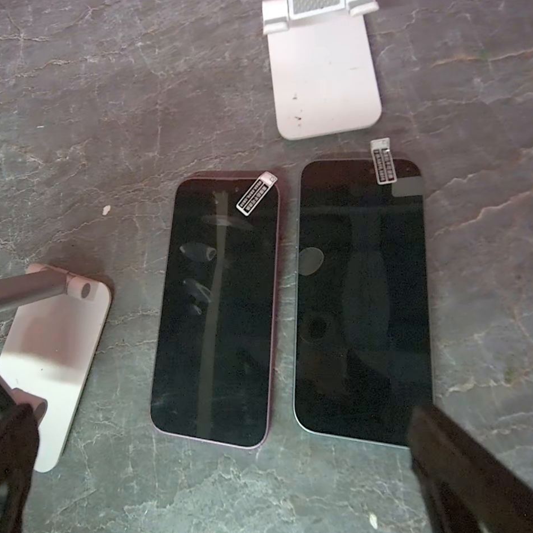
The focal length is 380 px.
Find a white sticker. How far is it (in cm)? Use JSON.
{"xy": [266, 179], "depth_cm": 24.6}
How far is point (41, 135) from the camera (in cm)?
31.3
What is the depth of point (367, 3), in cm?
22.7
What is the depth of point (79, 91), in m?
0.316
